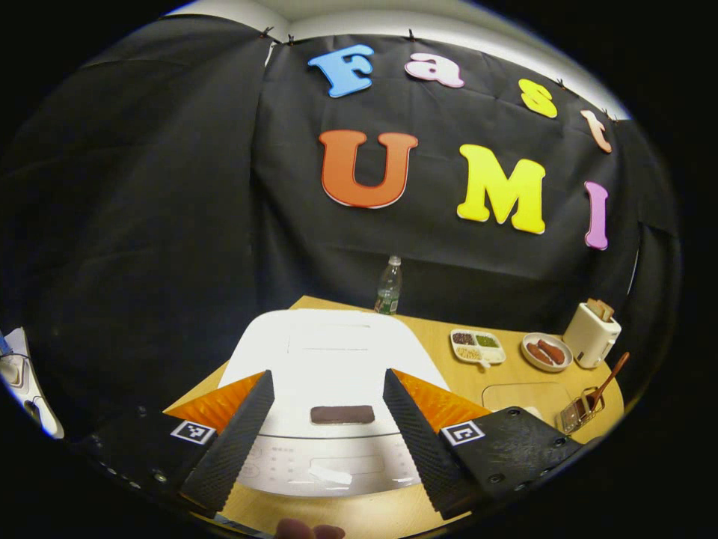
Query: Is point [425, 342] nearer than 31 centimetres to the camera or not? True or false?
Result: False.
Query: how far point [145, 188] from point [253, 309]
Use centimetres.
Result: The 3D distance between point [145, 188] and point [253, 309] comes to 60 centimetres.
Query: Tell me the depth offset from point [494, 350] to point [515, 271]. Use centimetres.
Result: Compared with point [494, 350], point [515, 271] is farther from the lens by 17 centimetres.
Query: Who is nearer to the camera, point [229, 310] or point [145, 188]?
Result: Between point [145, 188] and point [229, 310], the nearer to the camera turns out to be point [145, 188].
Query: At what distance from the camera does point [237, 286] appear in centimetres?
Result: From the viewpoint of this photo, point [237, 286] is 73 centimetres away.
